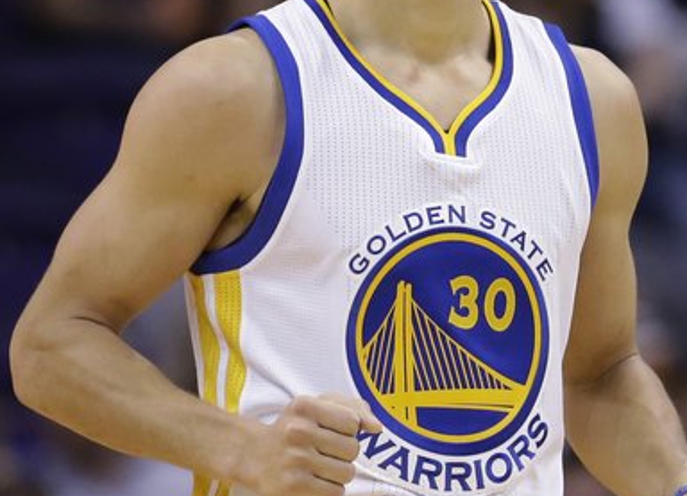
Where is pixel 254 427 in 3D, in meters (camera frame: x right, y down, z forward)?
(-0.15, 0.30, 9.13)

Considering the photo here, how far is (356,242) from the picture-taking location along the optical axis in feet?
31.7

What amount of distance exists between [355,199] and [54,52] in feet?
46.4

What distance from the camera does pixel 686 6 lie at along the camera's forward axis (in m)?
26.5

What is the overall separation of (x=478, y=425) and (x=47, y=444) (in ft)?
37.2

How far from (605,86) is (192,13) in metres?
13.2

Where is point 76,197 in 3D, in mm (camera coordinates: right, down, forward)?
(-1133, -212, 22747)

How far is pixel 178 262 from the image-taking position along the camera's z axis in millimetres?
9721

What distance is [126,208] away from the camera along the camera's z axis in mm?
9651

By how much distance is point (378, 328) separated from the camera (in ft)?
31.6

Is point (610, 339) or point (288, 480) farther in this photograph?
point (610, 339)

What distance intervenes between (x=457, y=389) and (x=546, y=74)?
105 cm

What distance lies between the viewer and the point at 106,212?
9.68 meters

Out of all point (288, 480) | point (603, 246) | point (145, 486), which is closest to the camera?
point (288, 480)

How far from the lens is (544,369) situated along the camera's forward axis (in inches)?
390

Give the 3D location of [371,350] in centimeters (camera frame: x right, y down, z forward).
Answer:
(5, 18, 962)

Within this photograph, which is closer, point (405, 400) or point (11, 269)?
point (405, 400)

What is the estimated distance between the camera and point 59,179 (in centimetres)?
2292

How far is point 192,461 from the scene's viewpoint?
9.33 metres

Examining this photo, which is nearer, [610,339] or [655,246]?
[610,339]

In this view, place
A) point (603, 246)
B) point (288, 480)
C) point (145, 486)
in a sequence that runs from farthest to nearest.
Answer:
point (145, 486)
point (603, 246)
point (288, 480)

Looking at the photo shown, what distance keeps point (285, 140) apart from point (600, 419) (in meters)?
1.23

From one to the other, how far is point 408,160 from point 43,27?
14.3 metres
